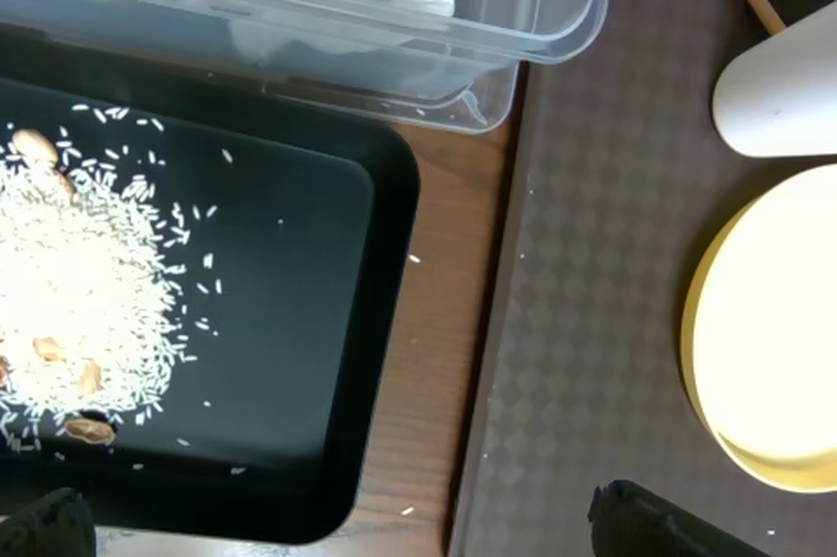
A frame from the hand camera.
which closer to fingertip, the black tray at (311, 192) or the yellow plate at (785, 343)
the black tray
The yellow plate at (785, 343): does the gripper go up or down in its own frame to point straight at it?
down
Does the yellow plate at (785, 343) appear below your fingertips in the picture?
no
